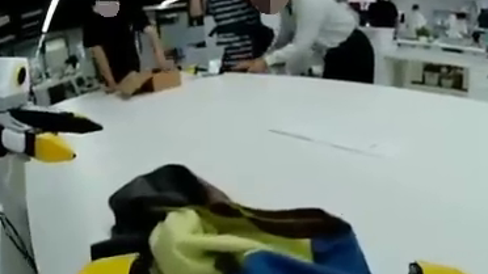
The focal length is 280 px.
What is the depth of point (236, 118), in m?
0.780
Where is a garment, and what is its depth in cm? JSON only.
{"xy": [109, 32], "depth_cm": 133.2}
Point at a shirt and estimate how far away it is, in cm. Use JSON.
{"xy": [319, 24], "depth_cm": 140.3}
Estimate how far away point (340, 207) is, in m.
0.375
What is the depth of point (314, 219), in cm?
29.5
